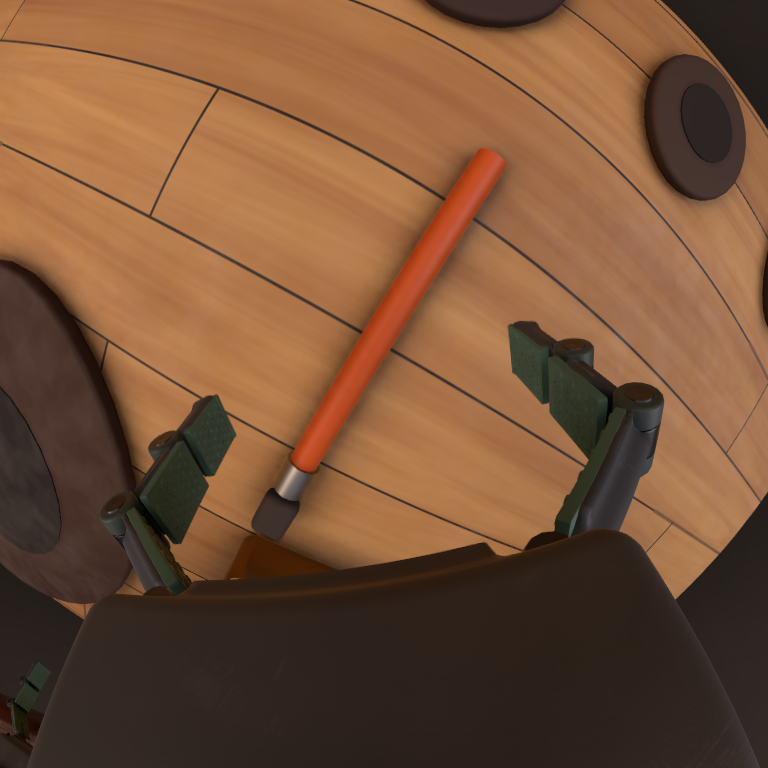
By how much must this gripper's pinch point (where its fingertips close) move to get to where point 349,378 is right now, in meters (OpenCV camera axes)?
(-0.013, -0.003, 0.081)

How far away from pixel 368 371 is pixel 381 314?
39mm

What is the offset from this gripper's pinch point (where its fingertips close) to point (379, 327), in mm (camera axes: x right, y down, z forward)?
(7, -36, 70)

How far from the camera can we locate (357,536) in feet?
1.079

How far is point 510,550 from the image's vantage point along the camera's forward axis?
0.344m

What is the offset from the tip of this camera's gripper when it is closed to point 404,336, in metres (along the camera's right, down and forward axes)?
(0.024, -0.033, 0.095)

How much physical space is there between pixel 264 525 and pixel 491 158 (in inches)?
12.53

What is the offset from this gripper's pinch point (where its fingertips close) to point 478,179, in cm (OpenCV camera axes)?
(6.9, -12.8, 3.7)

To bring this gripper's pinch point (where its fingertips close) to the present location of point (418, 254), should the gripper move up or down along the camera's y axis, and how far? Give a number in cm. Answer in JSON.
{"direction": "up", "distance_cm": 8.1}

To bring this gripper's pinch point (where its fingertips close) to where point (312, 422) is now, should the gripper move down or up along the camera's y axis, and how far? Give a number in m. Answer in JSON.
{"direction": "down", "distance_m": 0.028}

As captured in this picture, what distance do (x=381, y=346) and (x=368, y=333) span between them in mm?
12

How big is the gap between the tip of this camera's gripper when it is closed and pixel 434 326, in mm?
111

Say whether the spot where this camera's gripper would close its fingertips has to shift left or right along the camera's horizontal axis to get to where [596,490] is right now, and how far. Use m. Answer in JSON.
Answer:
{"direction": "right", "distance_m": 0.054}

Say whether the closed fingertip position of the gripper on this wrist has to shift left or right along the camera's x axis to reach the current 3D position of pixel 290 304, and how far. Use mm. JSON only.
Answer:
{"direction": "left", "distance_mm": 56}

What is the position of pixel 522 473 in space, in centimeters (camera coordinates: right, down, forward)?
(12.2, 7.9, 31.0)

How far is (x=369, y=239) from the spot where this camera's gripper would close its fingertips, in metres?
0.120

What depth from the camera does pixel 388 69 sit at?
196 millimetres

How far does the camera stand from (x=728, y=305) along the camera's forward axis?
258 millimetres

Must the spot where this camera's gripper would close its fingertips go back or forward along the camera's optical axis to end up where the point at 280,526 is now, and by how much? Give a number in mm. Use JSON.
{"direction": "forward", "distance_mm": 113}

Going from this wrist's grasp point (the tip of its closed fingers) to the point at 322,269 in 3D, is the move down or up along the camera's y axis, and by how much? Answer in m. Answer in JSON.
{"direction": "up", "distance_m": 0.078}
